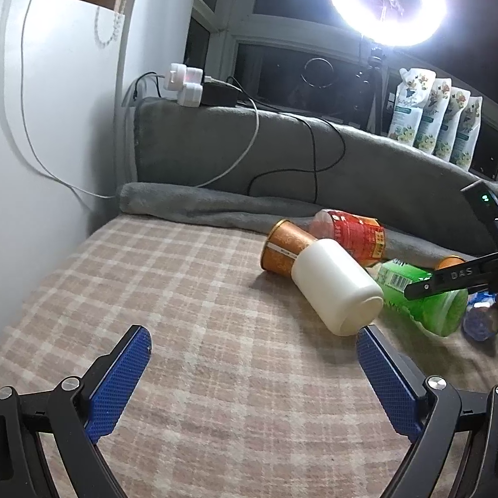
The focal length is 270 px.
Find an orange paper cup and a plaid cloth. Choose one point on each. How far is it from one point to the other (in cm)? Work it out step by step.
Orange paper cup: pixel (286, 241), depth ≈ 31.2 cm
Plaid cloth: pixel (257, 410), depth ≈ 18.7 cm
Difference across the image ≈ 14.3 cm
Depth difference = 31.2 − 18.7 = 12.5 cm
Straight-line distance = √(difference across the image² + depth difference²) = √(14.3² + 12.5²) = 19.0 cm
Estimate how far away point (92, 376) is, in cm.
6.9
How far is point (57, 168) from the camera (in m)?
0.309
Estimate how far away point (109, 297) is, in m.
0.265
